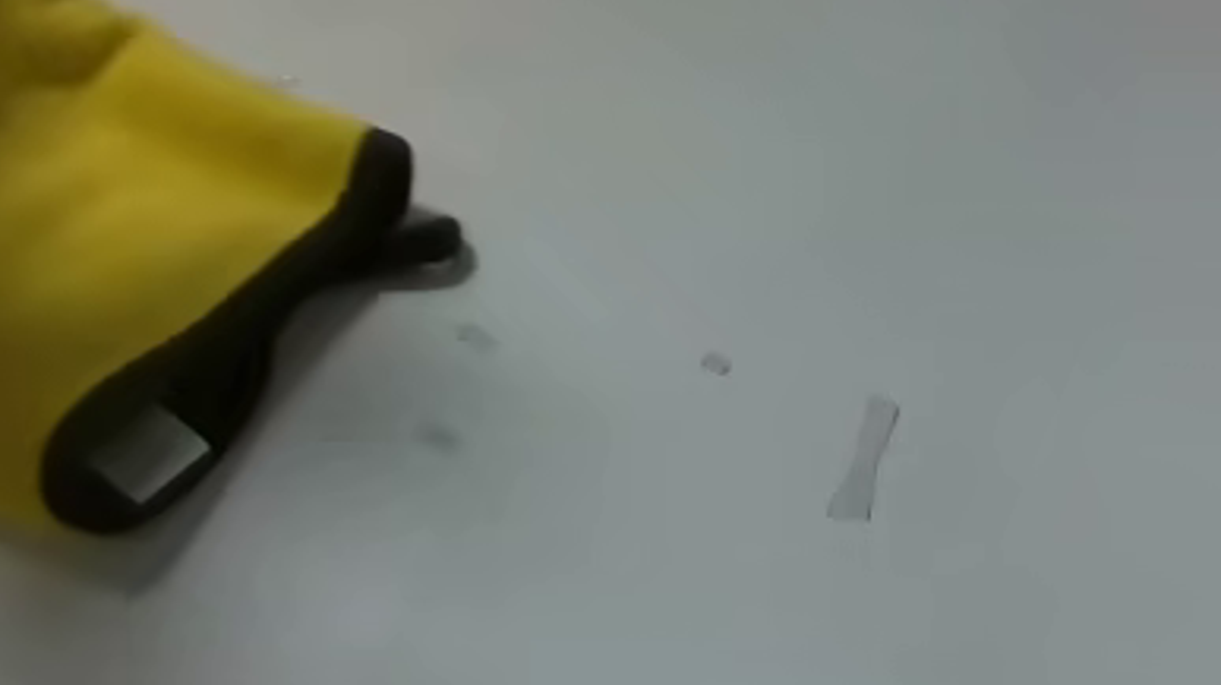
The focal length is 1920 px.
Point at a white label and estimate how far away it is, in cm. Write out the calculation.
Location: (140, 459)
Opposite edges: (113, 484), (184, 425)
Span in pixels = sqrt((184 - 113)**2 + (484 - 425)**2) = 92 px
True span ~ 2.2 cm
Distance = focal length * true span / span in pixels = 1920 * 2.2 / 92 = 45.9 cm
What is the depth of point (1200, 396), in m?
0.483
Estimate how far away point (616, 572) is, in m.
0.453
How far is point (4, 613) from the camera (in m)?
0.452
